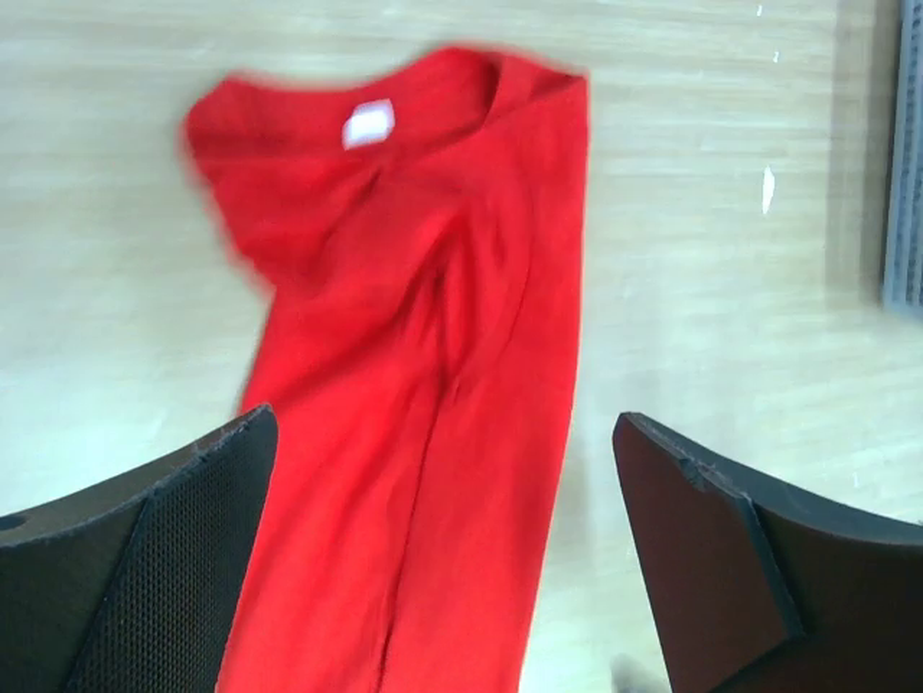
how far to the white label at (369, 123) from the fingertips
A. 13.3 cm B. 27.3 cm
B.

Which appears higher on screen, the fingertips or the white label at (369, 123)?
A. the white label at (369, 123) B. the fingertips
A.

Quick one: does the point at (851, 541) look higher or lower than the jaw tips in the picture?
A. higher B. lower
B.

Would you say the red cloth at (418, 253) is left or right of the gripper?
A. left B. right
A.

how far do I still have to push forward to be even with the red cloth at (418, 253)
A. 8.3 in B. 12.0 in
A.

